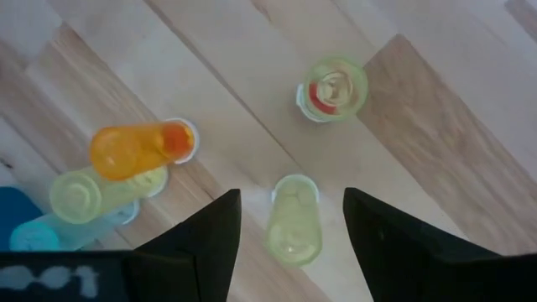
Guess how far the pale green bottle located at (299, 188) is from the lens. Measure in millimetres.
153
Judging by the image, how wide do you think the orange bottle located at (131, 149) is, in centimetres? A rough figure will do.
2
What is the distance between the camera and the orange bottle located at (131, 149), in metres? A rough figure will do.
0.11
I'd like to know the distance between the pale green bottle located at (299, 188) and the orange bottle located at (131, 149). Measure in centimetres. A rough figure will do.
9
